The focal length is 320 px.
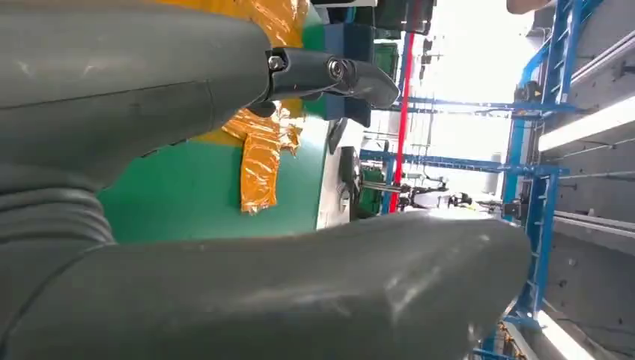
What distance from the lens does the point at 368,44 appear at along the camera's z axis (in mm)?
810

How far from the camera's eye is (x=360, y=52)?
0.82m

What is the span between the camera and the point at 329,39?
83.8 centimetres

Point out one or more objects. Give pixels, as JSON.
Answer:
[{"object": "sheet", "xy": [263, 150]}]
